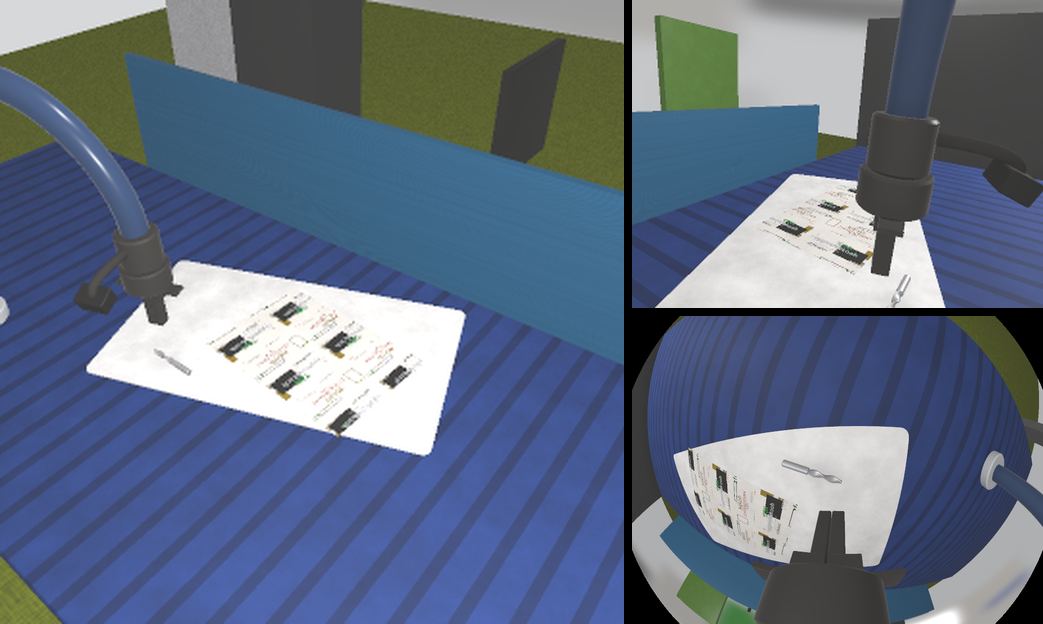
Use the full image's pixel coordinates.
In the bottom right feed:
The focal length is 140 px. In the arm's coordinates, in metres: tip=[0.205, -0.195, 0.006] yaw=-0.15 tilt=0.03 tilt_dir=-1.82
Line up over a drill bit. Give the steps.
Drill bit: at (810, 471)
Spot straight below the gripper: (834, 489)
Offset right in the picture ≈ -0.032 m
Offset up in the picture ≈ 0.031 m
Picture right, in the arm's axes = (cos(yaw), sin(yaw)) = (cos(-0.15), sin(-0.15)) = (0.989, -0.149)
Picture up, in the arm's axes = (-sin(yaw), cos(yaw)) = (0.149, 0.989)
Move = offset right × picture right + offset up × picture up = -0.032 × (0.989, -0.149) + 0.031 × (0.149, 0.989) = (-0.027, 0.035) m
New position = tip + move = (0.205, -0.195) + (-0.027, 0.035) = (0.178, -0.160) m
Length of the move = √((-0.027)² + 0.035²) = 0.044 m
Lined up already (within 0.02 m)? 0.044 ≥ 0.02, so no
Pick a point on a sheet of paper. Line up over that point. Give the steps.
Sheet of paper: at (741, 506)
Spot straight below the gripper: (834, 489)
Offset right in the picture ≈ -0.191 m
Offset up in the picture ≈ -0.050 m
Picture right, in the arm's axes = (cos(yaw), sin(yaw)) = (cos(-0.15), sin(-0.15)) = (0.989, -0.149)
Picture up, in the arm's axes = (-sin(yaw), cos(yaw)) = (0.149, 0.989)
Move = offset right × picture right + offset up × picture up = -0.191 × (0.989, -0.149) + (-0.050) × (0.149, 0.989) = (-0.196, -0.021) m
New position = tip + move = (0.205, -0.195) + (-0.196, -0.021) = (0.009, -0.216) m
Length of the move = √((-0.196)² + (-0.021)²) = 0.197 m
Lined up already (within 0.02 m)? 0.197 ≥ 0.02, so no
